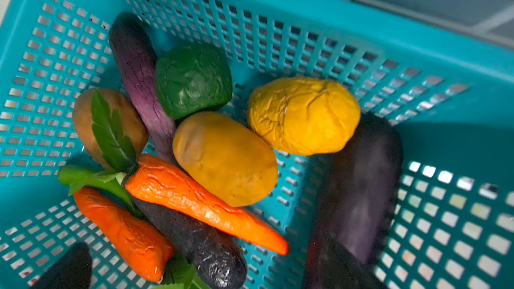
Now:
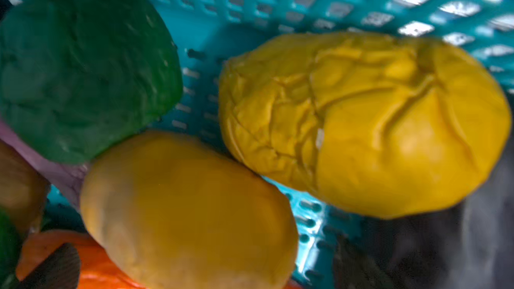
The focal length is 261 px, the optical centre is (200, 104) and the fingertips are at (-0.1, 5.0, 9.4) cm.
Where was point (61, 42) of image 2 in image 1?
[193, 60]
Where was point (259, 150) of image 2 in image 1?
[262, 121]
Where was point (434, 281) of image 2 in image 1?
[341, 202]
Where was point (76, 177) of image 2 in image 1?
[169, 131]
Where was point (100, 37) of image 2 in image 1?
[207, 61]
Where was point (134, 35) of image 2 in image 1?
[219, 65]
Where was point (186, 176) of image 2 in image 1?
[228, 127]
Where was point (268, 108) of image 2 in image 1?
[269, 102]
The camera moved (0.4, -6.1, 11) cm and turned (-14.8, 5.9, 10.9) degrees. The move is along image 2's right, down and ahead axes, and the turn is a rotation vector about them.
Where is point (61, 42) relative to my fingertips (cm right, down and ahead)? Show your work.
Match in image 1: (193, 60)
Lens distortion: small
Corrected for the turn = (193, 60) rotated by (14.8, -5.9, -10.9) degrees = (148, -10)
Parallax in x = 148 - 61 = 87 px
Pixels from centre = 148 - 200 = -52 px
Depth = (focal length × move right - pixels from centre × move ahead) / parallax = (261 × 0.4 - (-52) × 11) / 87 = (104.4 - (-572)) / 87 = 676.4 / 87 = 7.8 cm
Right of the camera ≈ -4.2 cm
Down from the camera ≈ -1.7 cm
From the fingertips = (right, down, depth) - fingertips = (-4.2, -1.7, 7.8) - (-0.1, 5.0, 9.4) = (-4.1, -6.7, -1.6) cm
Between the fingers? no
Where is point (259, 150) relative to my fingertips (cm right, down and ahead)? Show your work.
Match in image 1: (262, 121)
Lens distortion: small
Corrected for the turn = (262, 121) rotated by (14.8, -5.9, -10.9) degrees = (231, 44)
Parallax in y = 44 - 150 = -106 px
Pixels from centre = 44 - 104 = -60 px
Depth = (focal length × move down - pixels from centre × move ahead) / parallax = (261 × (-6.1) - (-60) × 11) / (-106) = (-1592.1 - (-660)) / (-106) = -932.1 / (-106) = 8.8 cm
Right of the camera = (x - centre x) × depth / focal length = (259 - 200) × 8.8 / 261 = 2.0 cm
Down from the camera = (y - centre y) × depth / focal length = (150 - 104) × 8.8 / 261 = 1.6 cm
From the fingertips = (right, down, depth) - fingertips = (2.0, 1.6, 8.8) - (-0.1, 5.0, 9.4) = (2.1, -3.4, -0.6) cm
Between the fingers? no
